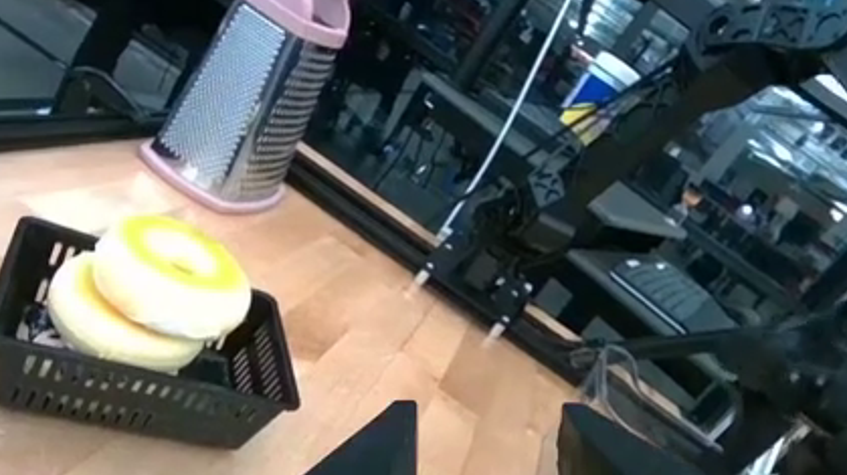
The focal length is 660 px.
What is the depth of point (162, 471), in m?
0.349
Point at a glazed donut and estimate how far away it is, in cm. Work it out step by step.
Position in the image: (168, 275)
Edges: (99, 241), (245, 314)
Size in pixels = sqrt((245 - 99)**2 + (314 - 241)**2) = 163 px
Actual size ~ 8.1 cm
Distance = focal length * actual size / size in pixels = 660 * 8.1 / 163 = 32.8 cm
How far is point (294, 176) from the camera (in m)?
0.800
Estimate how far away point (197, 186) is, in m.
0.621
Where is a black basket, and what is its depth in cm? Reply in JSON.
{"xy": [205, 407], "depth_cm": 35.0}
